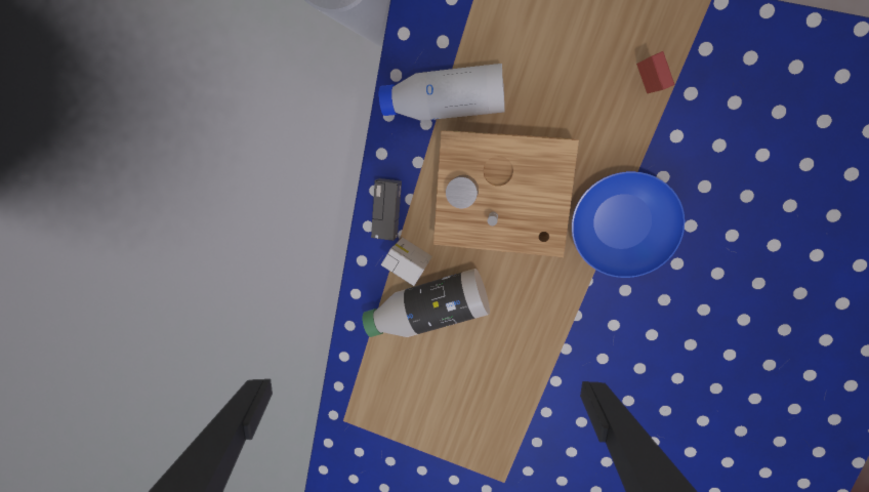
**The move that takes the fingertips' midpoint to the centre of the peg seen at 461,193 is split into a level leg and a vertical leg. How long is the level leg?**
about 28 mm

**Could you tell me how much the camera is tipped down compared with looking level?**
about 74 deg

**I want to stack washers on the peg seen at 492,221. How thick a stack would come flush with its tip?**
about 26 mm

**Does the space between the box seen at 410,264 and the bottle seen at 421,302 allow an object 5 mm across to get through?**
yes

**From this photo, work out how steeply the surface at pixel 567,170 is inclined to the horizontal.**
about 0 deg

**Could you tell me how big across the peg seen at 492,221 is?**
about 9 mm

